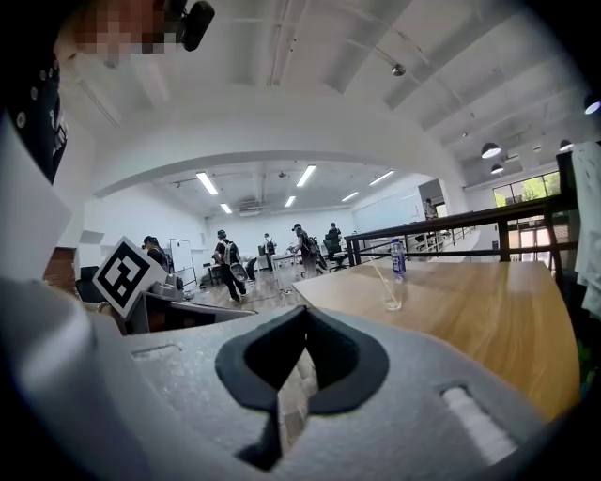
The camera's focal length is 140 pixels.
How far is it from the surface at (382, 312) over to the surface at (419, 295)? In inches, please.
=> 7.1 in.
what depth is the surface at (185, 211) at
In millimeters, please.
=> 4061 mm.
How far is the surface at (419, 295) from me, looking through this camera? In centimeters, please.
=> 43.2 cm.
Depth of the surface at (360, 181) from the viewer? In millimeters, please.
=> 5180 mm.
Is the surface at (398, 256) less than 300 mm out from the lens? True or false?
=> False.
